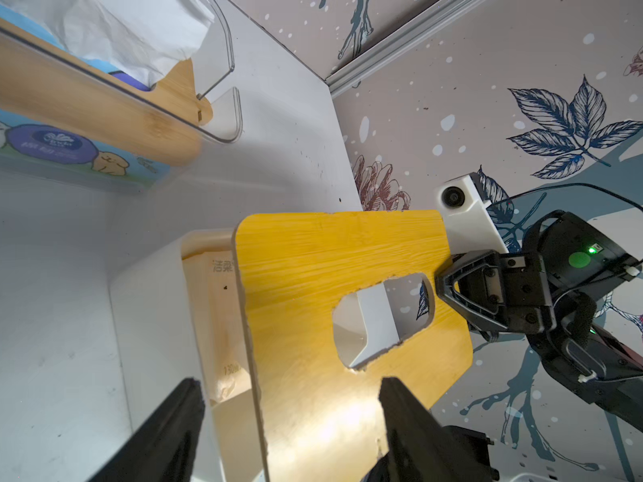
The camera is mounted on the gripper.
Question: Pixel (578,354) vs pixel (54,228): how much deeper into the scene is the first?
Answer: Roughly 12.9cm.

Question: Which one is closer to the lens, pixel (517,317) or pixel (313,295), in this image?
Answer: Pixel (313,295).

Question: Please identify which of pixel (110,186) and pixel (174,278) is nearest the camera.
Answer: Pixel (174,278).

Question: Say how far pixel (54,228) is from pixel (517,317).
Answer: Roughly 36.0cm.

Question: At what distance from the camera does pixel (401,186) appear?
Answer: Roughly 74.4cm.

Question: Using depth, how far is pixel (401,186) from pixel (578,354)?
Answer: Roughly 51.4cm.

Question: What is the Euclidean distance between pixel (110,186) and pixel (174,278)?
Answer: Roughly 12.1cm.

